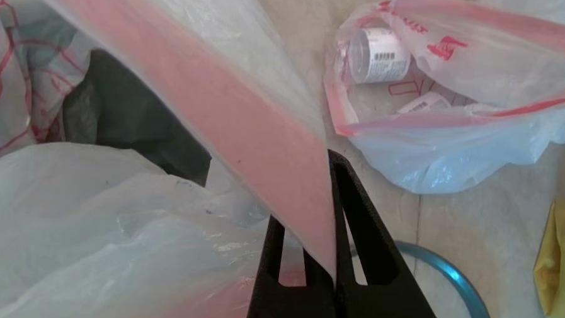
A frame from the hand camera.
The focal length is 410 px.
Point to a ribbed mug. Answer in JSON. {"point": null}
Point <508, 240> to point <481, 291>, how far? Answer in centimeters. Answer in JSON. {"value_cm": 7.5}
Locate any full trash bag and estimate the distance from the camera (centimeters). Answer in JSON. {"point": [477, 93], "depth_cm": 38.3}
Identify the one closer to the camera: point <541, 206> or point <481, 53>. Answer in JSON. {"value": "point <481, 53>"}
